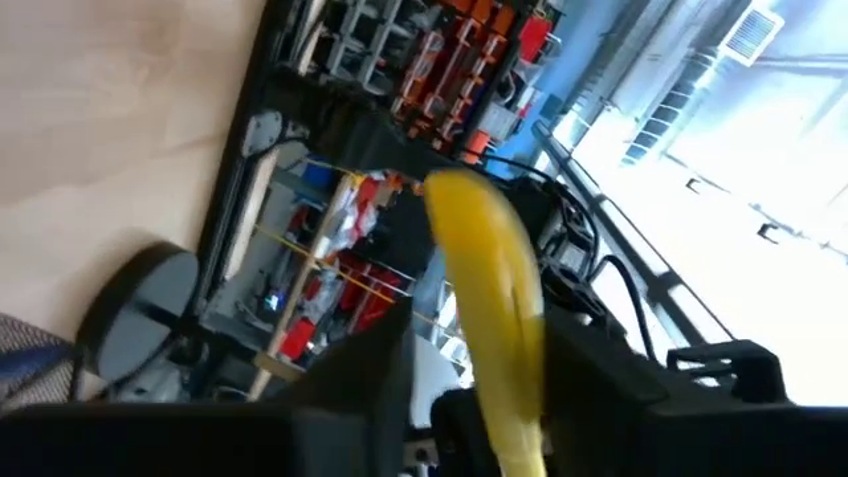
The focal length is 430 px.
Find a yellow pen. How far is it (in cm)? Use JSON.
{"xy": [484, 266], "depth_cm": 8.0}
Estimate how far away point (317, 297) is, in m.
2.678
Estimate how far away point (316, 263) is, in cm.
242.4
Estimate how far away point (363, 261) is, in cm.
334.1
